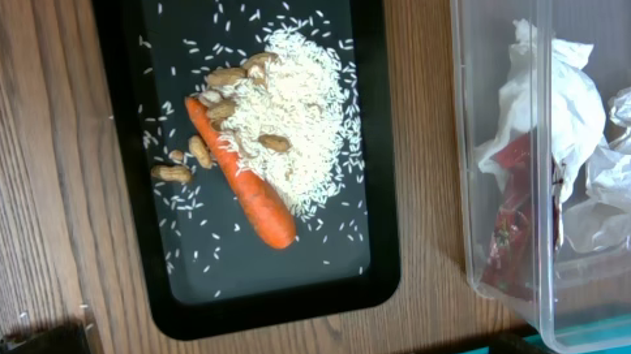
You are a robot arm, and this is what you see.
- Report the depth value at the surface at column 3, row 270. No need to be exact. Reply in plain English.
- The camera is separated from the surface at column 3, row 270 by 30 centimetres.
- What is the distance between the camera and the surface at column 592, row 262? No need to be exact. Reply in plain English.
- Along the camera's viewing axis, the surface at column 592, row 262 is 41 centimetres out.
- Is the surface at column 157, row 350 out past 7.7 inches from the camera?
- Yes
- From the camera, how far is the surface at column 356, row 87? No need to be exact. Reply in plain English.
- In camera coordinates, the surface at column 356, row 87 has a depth of 34 centimetres.
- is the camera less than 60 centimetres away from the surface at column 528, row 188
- Yes
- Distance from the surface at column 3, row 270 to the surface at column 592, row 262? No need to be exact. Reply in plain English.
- Measured point to point, the surface at column 592, row 262 and the surface at column 3, row 270 are 51 centimetres apart.
